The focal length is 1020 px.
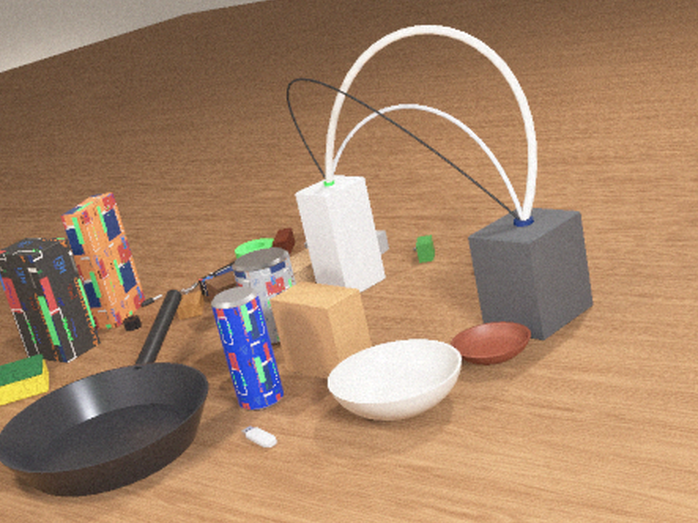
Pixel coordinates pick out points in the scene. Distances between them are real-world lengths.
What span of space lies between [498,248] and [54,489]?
0.545m

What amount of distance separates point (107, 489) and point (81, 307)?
43.6 centimetres

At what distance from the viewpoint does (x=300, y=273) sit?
4.810 ft

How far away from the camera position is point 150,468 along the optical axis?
104.5 cm

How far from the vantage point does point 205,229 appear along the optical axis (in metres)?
1.894

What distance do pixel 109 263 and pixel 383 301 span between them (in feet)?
1.371

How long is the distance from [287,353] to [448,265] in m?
0.335

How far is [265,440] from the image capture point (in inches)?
41.51

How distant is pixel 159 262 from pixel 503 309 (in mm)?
769

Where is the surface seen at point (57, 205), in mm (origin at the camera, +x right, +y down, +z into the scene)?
(-676, -130, 2353)

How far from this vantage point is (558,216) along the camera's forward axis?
3.851 ft

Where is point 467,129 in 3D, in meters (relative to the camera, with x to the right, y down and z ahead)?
(0.141, -0.157, 1.232)

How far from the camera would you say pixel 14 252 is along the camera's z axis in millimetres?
1380

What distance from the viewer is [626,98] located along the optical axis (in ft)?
7.048

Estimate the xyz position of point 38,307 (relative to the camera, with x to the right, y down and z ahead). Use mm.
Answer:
(-426, 64, 1388)

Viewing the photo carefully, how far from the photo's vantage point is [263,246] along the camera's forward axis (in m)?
1.652

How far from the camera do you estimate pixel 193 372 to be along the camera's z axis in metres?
1.173
